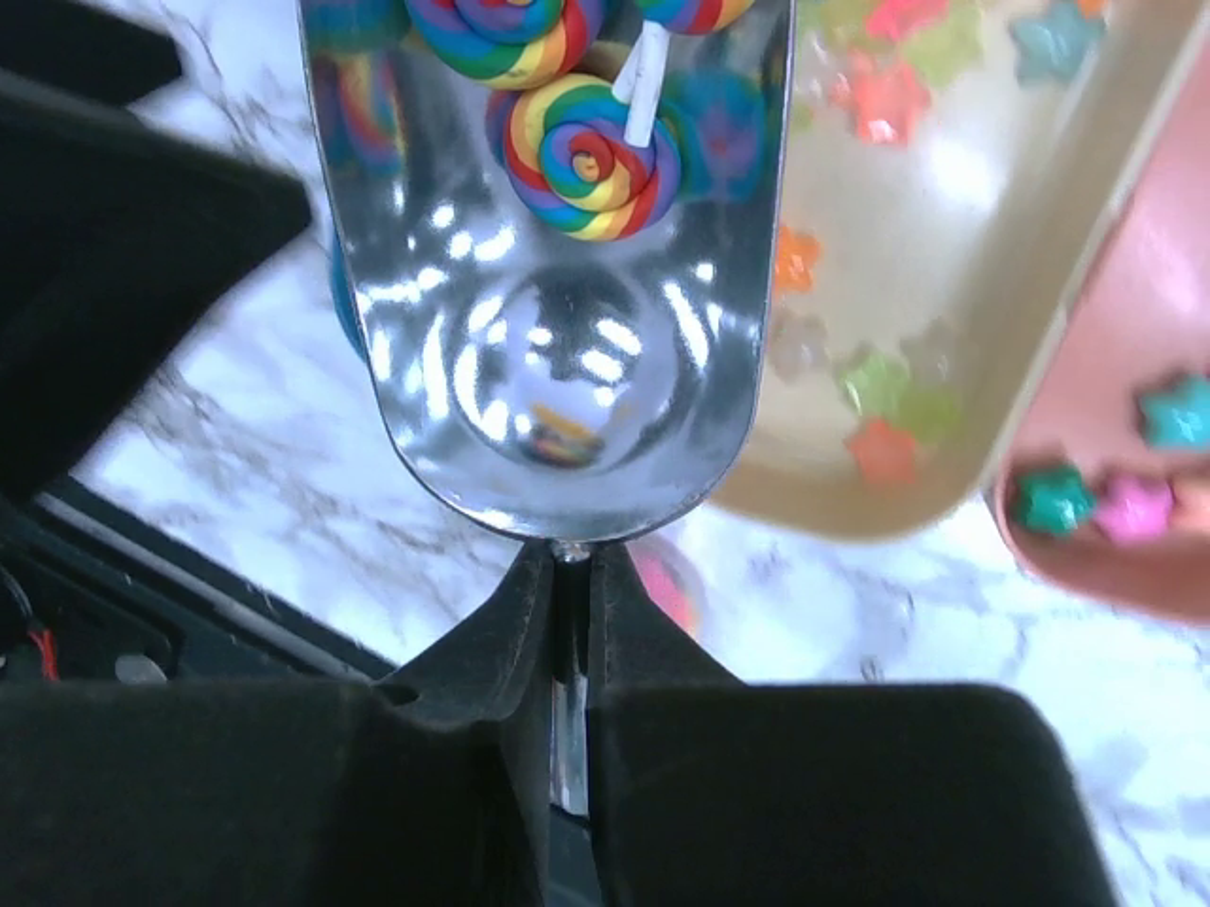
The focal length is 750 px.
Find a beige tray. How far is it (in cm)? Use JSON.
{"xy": [972, 227], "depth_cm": 21.8}
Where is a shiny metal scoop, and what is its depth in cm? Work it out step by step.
Position in the image: (564, 382)
Edge pixels: (348, 271), (770, 271)
Apparent size = 770 - 348 = 422 px
Physical size ≈ 6.2 cm
Depth = focal length * physical size / apparent size = 750 * 6.2 / 422 = 11.0 cm
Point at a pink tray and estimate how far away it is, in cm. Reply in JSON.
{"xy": [1140, 325], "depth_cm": 22.1}
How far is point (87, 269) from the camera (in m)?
0.114
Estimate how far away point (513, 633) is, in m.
0.093
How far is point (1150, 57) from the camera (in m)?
0.186
